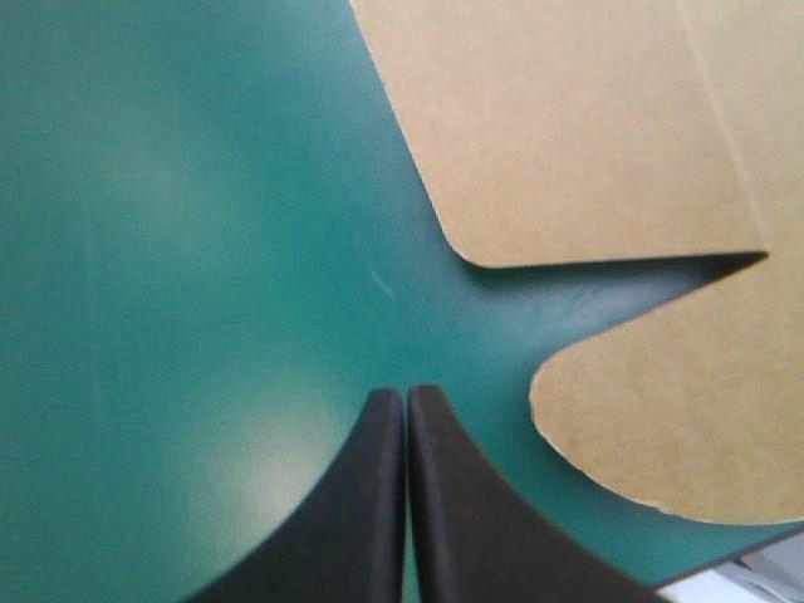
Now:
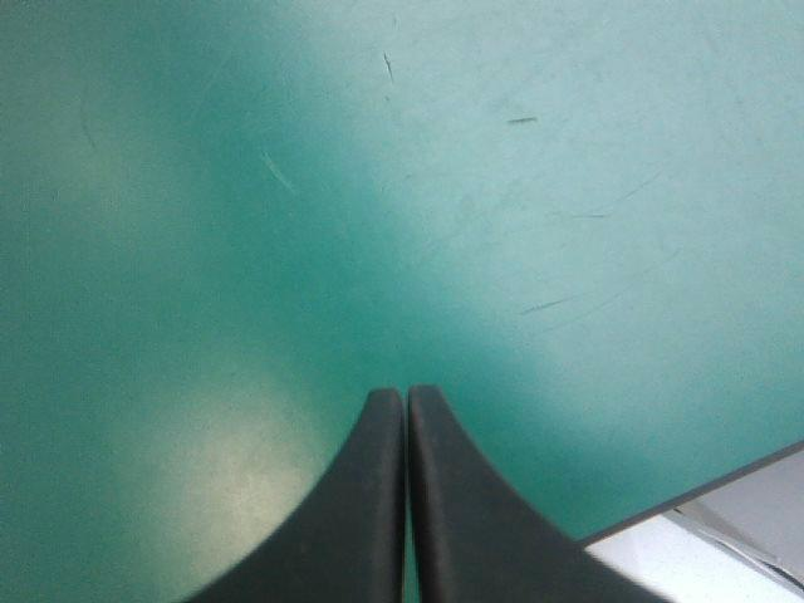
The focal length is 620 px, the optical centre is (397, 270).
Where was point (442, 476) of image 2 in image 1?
on the gripper
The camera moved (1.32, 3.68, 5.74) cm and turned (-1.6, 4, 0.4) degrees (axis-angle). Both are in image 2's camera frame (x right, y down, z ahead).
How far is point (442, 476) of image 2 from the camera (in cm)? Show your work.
In image 1: it moves with the camera, so can't triangulate
Depth ≈ 8.4 cm
